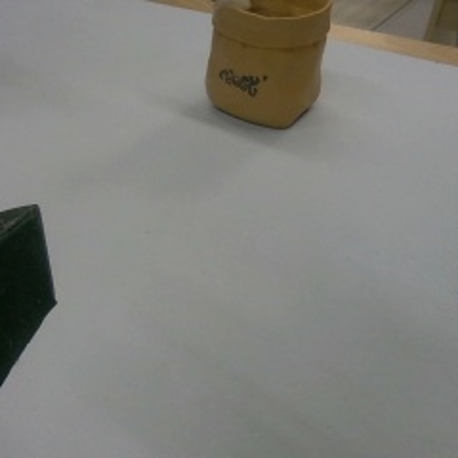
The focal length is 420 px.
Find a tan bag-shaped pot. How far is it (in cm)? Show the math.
Pixel: (262, 81)
Endpoints: (210, 54), (318, 65)
Size in the image = sqrt((318 - 210)^2 + (65 - 54)^2) = 109 px
Actual size ≈ 7.6 cm
Distance = focal length * actual size / size in the image = 420 * 7.6 / 109 = 29.3 cm
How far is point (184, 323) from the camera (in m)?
0.186
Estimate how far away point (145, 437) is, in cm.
15.2
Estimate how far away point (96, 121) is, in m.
0.317
